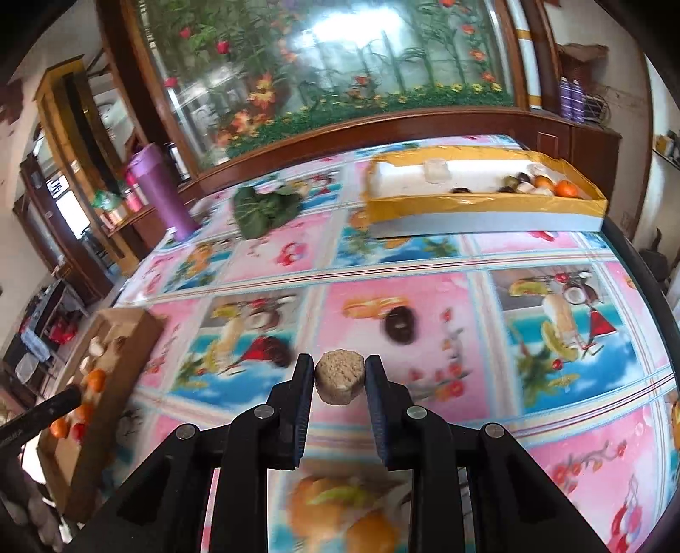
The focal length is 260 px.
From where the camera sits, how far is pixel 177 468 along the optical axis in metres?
0.046

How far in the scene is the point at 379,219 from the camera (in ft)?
0.809

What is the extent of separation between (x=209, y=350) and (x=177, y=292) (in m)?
0.154

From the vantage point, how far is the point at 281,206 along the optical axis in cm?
37.5

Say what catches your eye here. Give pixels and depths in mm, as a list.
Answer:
- tan round crumbly cake (339, 377): 113 mm

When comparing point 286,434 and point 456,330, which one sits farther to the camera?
point 456,330

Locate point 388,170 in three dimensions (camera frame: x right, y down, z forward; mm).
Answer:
(80, -191, 367)

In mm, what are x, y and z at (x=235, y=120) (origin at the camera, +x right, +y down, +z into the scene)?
(-515, -885, 1049)

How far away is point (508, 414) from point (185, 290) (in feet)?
1.260

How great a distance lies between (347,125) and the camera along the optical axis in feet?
3.282

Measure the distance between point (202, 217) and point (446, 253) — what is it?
53.4cm

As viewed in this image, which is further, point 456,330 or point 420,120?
point 420,120

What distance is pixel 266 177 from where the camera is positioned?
1.719ft

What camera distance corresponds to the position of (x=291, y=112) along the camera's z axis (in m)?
1.056

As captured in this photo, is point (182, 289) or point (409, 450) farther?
point (182, 289)

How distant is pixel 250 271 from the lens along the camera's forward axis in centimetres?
30.2

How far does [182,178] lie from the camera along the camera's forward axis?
134.8cm

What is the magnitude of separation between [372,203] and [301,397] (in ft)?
0.655
